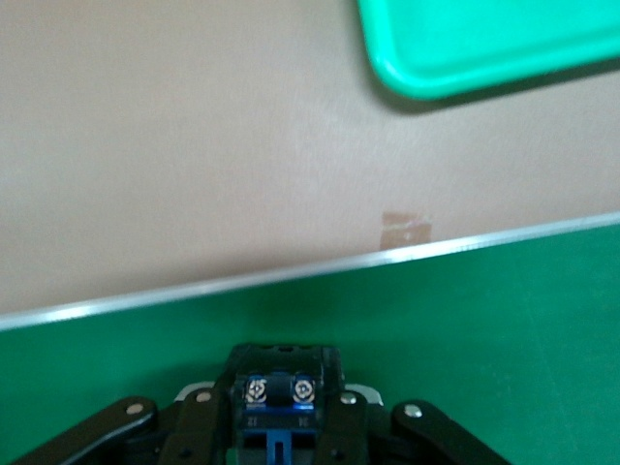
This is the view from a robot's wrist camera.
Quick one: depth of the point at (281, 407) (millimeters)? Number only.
114

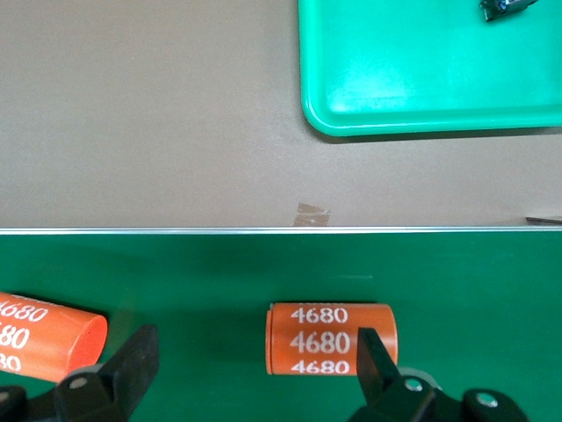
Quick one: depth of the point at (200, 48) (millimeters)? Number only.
297

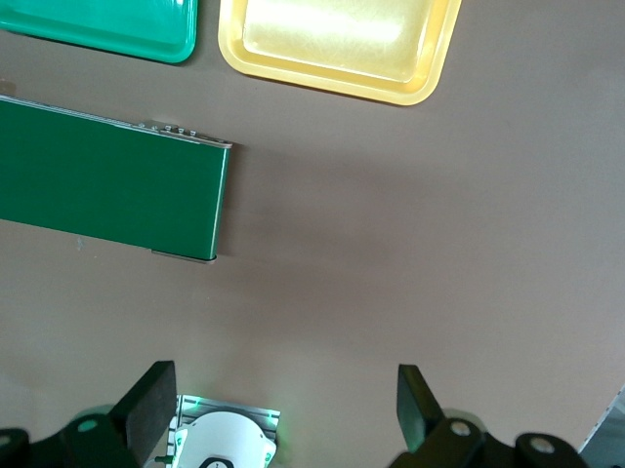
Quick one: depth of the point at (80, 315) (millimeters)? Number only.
615

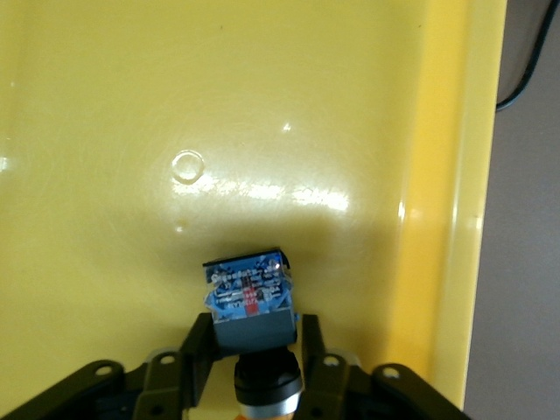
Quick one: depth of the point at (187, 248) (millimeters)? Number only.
166

